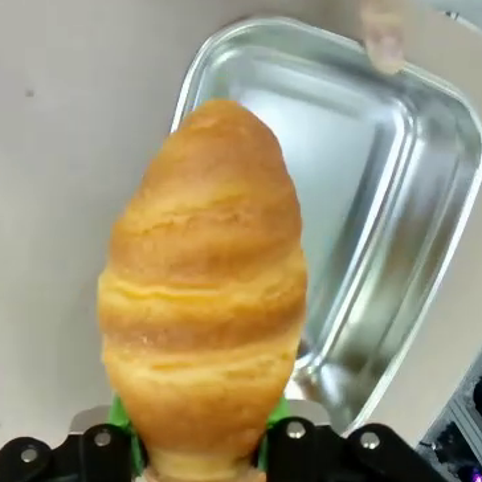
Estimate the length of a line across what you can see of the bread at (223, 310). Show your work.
Physical size ≈ 5.2 cm
Endpoints: (100, 281), (301, 329)
Size in pixels = sqrt((301 - 100)^2 + (329 - 281)^2) = 207 px
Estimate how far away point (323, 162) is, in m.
0.220
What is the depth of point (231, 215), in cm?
10.5
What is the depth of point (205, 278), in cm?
10.6
